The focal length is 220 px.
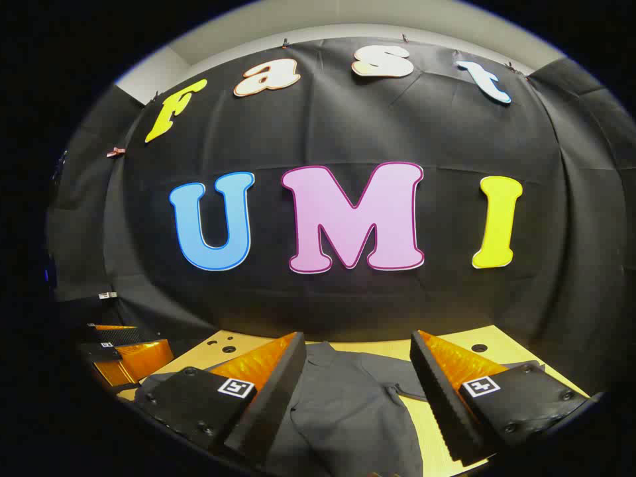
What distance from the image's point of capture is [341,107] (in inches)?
19.71

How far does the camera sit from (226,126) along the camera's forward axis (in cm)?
54.5

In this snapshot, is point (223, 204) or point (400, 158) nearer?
point (400, 158)

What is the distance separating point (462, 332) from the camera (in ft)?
1.702

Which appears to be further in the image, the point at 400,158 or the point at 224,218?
the point at 224,218

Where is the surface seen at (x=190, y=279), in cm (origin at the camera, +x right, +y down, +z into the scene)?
(-44.5, 15.2, 62.5)

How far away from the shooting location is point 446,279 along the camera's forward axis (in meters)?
0.516

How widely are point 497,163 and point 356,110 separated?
46.9 centimetres

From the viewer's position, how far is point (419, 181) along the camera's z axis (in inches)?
19.32

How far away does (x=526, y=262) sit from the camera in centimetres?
46.0

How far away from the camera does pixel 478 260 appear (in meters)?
0.491

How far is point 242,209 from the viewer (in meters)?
0.569

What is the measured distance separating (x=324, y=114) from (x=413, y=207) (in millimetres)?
387

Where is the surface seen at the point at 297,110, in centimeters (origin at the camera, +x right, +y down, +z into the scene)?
(-7.9, -42.1, 51.7)

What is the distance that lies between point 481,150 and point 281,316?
84.8 cm

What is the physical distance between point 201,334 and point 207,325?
56 millimetres

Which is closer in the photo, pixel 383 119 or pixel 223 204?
pixel 383 119

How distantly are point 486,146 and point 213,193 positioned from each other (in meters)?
0.846

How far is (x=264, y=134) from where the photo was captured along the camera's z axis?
53.8 centimetres

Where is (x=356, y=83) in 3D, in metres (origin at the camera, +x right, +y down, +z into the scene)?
(0.086, -0.549, 0.490)

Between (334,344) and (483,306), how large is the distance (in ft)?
1.690
